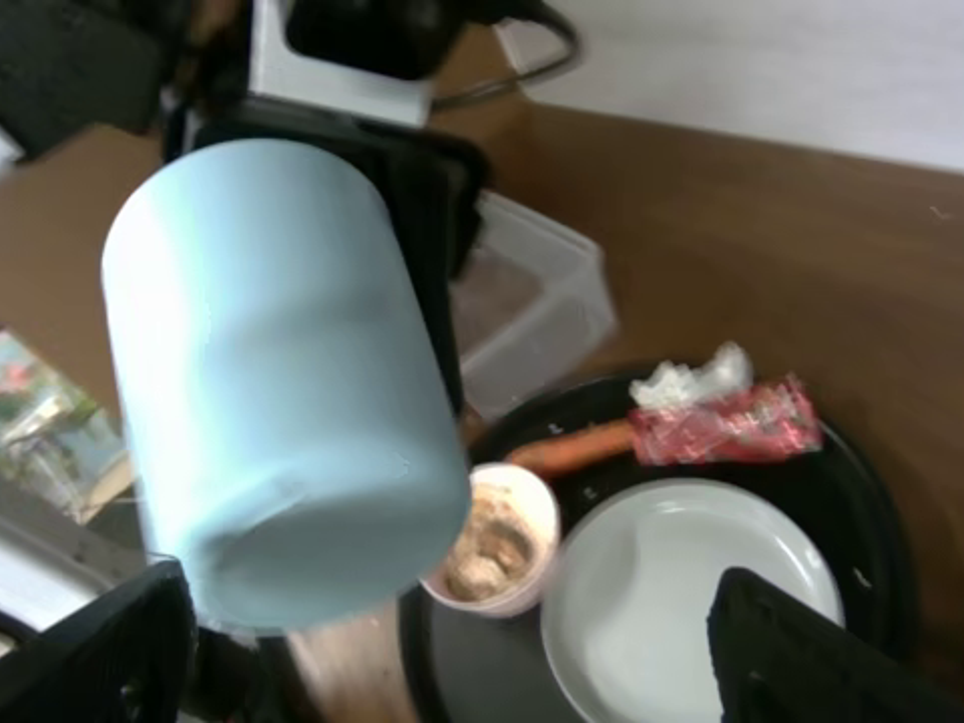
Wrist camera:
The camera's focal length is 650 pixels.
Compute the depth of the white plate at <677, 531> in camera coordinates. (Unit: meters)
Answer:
About 0.477 m.
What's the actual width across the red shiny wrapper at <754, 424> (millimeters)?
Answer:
Maybe 48 mm.
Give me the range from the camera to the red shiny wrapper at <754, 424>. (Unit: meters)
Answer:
0.485 m, roughly.
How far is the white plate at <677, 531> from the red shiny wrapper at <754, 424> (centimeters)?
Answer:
My estimate is 9.8 cm.
